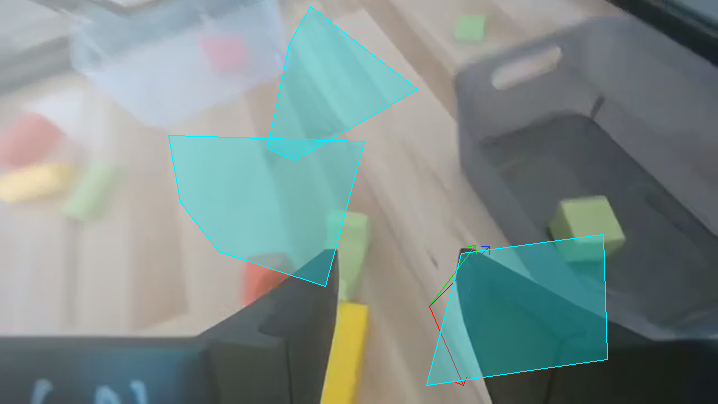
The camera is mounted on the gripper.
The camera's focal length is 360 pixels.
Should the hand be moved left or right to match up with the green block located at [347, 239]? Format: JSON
{"result": "left"}
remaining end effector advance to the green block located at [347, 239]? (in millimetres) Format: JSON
{"result_mm": 138}
